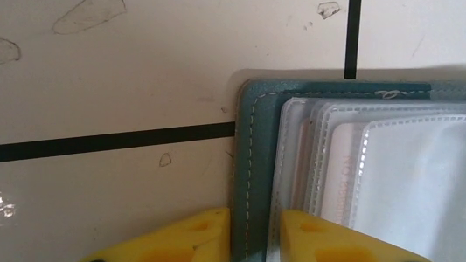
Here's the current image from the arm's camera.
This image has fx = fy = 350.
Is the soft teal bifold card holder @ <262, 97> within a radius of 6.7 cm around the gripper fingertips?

Yes.

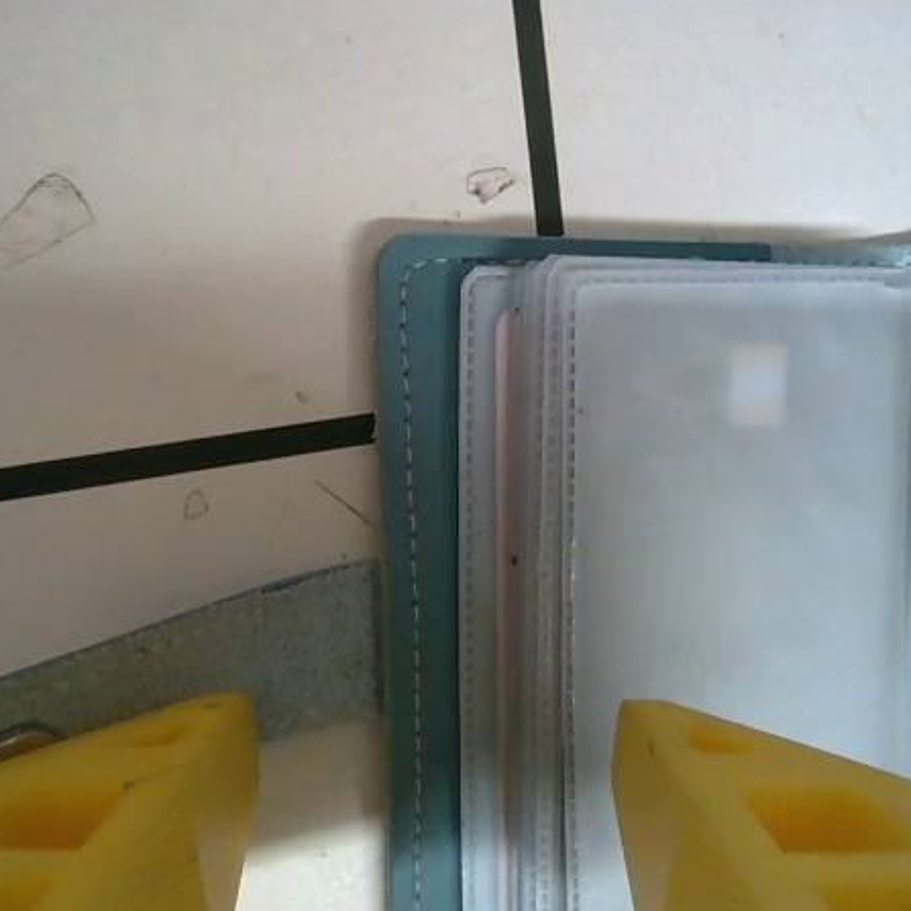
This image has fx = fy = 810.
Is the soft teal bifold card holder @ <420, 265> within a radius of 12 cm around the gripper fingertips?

Yes.

